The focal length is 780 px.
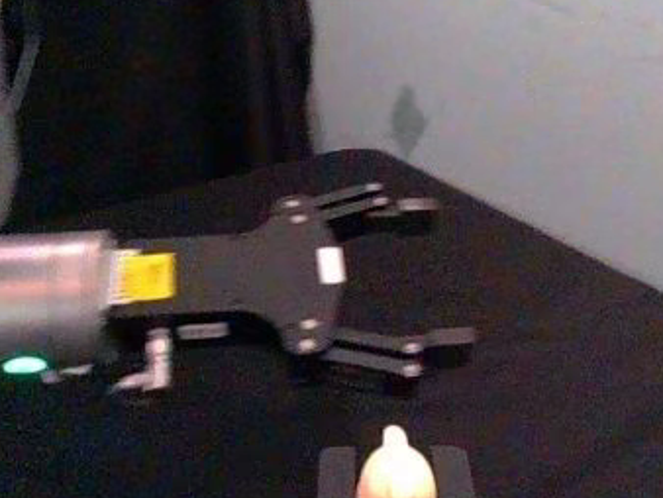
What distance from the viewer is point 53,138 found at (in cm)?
87.8

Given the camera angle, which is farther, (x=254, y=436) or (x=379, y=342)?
(x=254, y=436)

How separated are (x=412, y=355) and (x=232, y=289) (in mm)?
79

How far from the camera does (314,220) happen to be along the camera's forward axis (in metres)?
0.348

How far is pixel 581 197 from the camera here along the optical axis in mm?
590

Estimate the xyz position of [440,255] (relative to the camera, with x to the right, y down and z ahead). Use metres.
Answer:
(0.087, 0.005, 0.612)

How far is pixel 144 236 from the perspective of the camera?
73.7cm

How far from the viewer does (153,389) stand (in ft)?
0.993

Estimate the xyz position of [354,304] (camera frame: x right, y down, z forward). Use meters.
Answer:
(0.017, 0.040, 0.562)

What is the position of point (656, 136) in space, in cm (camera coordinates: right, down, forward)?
(21.8, -7.6, 50.8)

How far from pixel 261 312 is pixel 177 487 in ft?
0.479

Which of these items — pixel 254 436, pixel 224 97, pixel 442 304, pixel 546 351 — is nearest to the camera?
pixel 254 436

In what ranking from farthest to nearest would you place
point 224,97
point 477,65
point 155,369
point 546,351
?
point 224,97
point 477,65
point 546,351
point 155,369

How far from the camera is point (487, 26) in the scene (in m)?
0.629

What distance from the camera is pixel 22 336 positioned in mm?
305

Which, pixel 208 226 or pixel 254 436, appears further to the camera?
pixel 208 226

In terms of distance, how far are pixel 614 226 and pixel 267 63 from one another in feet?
1.626

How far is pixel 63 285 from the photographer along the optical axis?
1.006 feet

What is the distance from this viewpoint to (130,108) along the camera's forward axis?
0.906 metres

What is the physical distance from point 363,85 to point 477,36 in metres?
0.217

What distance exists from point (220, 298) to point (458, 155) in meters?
0.450

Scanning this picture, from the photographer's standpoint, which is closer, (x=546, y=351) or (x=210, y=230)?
(x=546, y=351)

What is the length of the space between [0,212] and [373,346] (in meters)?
0.146
